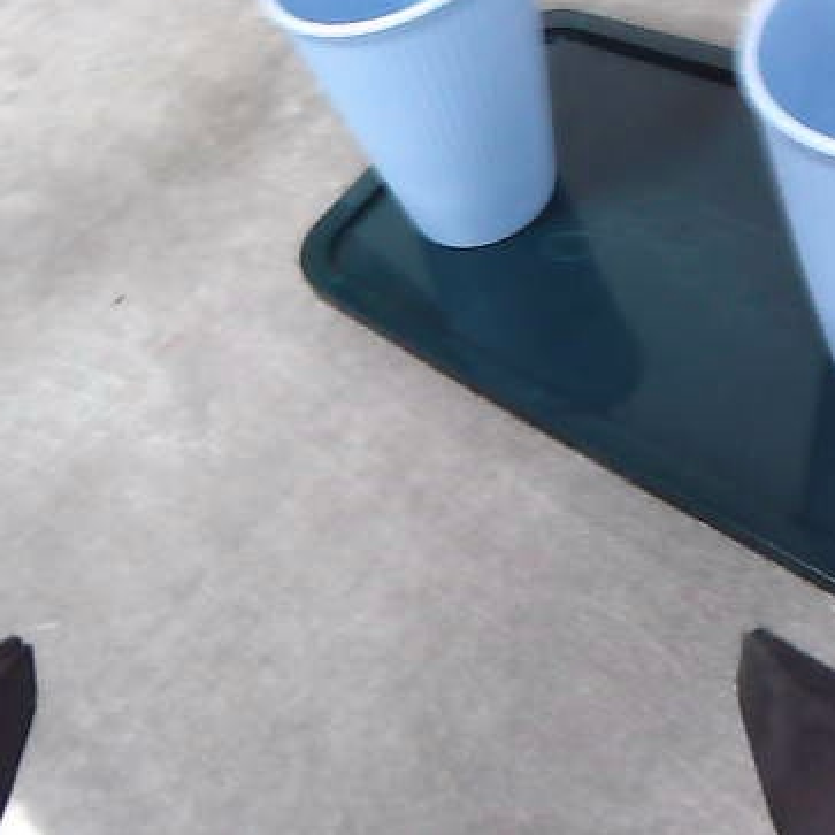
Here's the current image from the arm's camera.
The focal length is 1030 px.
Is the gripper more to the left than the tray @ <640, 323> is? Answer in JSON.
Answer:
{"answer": true}
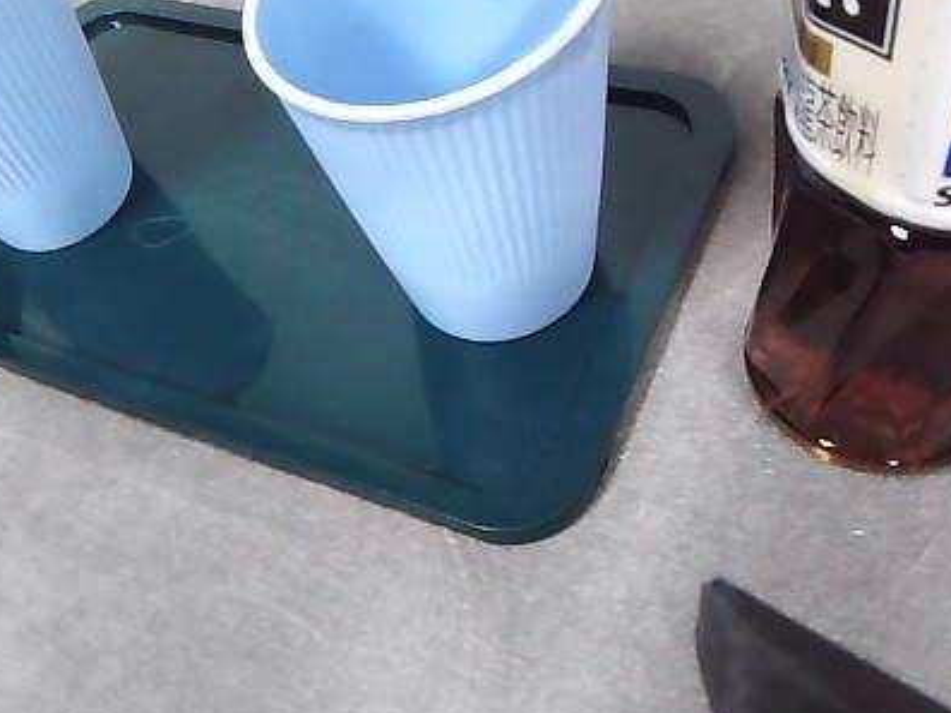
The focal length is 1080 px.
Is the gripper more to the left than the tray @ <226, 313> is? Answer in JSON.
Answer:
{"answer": false}
